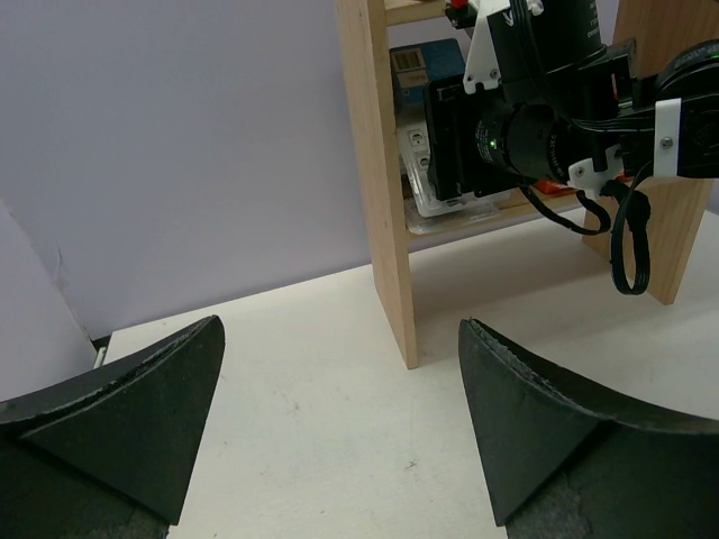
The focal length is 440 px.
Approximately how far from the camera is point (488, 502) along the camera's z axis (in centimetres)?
43.9

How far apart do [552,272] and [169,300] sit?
653 mm

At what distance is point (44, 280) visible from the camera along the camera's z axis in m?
0.677

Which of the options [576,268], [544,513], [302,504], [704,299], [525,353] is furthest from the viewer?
[576,268]

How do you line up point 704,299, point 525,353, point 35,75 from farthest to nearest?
point 704,299 → point 35,75 → point 525,353

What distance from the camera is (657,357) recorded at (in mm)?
553

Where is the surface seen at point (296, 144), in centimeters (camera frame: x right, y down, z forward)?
(-9.4, -20.1, 68.1)

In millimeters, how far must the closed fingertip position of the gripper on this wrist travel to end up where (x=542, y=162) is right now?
190

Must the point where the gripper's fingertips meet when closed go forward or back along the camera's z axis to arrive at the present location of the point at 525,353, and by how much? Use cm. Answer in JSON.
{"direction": "back", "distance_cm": 4.1}

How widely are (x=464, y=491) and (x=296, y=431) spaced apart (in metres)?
0.209

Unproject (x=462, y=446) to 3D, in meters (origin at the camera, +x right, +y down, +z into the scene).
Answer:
(0.118, 0.193, 0.495)

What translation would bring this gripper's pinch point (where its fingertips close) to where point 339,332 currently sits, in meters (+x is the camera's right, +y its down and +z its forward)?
(-0.022, 0.072, 0.532)

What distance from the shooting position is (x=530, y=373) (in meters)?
0.095

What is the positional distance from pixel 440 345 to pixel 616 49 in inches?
17.49

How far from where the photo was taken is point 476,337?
0.129 metres

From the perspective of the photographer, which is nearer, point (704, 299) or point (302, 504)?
point (302, 504)

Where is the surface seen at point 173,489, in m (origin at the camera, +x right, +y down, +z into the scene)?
(-0.046, 0.054, 0.110)

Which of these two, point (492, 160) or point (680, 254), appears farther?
point (680, 254)

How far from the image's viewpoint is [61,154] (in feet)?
1.988

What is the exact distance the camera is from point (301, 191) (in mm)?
724

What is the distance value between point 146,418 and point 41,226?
70.7 cm

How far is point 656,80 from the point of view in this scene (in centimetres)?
23.9

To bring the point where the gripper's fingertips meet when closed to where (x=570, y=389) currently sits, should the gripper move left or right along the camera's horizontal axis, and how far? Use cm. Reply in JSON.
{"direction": "right", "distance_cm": 4.6}

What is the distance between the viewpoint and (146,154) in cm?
63.5

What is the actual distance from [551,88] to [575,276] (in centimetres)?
53.2

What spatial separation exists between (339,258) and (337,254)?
0.034ft

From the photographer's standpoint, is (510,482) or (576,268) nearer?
(510,482)
